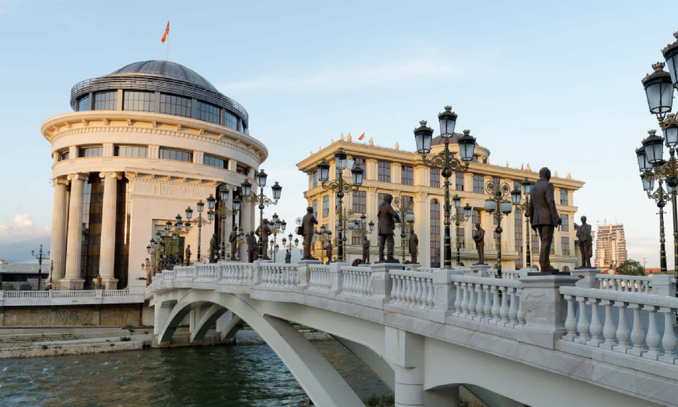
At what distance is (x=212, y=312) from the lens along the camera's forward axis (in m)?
29.3

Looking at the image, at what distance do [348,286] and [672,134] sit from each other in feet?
24.2

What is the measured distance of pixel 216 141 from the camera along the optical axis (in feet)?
175

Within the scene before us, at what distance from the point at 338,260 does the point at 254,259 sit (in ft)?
29.0

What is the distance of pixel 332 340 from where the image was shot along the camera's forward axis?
1496 inches

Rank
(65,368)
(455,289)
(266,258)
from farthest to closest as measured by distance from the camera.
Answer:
1. (65,368)
2. (266,258)
3. (455,289)

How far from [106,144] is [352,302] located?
44.8m

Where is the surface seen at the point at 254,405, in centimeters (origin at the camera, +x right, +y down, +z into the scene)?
(-325, 783, 2016)

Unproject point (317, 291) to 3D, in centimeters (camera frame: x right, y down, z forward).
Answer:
(-51, 218, 1276)

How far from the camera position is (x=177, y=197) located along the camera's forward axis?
50.7 meters

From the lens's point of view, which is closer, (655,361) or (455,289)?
(655,361)

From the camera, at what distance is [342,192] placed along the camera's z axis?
43.8 feet

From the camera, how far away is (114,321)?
135 ft

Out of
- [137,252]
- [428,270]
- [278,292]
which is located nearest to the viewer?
[428,270]

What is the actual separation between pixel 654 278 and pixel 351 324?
6.86 m

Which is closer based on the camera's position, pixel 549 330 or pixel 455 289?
pixel 549 330

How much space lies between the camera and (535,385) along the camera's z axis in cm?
636

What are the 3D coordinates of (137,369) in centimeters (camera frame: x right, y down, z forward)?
(-1010, 840, 2680)

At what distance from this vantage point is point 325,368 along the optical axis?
1397 cm

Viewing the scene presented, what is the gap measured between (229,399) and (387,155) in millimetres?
34350

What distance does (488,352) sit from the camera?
272 inches

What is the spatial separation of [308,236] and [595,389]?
10051mm

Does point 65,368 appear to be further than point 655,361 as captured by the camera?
Yes
